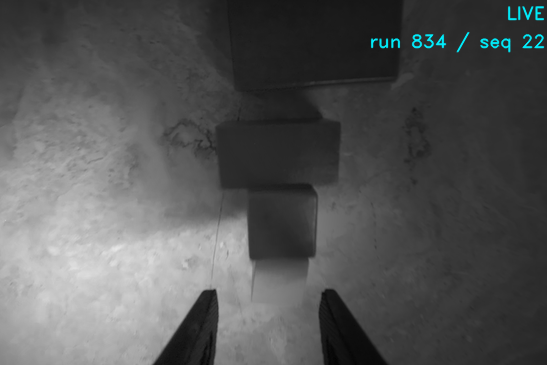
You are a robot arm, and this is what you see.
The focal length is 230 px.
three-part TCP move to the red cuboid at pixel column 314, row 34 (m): right 0.02; up 0.09; forward 0.03
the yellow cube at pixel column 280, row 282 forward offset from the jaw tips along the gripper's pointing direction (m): 0.01
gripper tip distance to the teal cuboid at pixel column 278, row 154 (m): 0.06
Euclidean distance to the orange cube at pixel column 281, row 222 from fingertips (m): 0.03
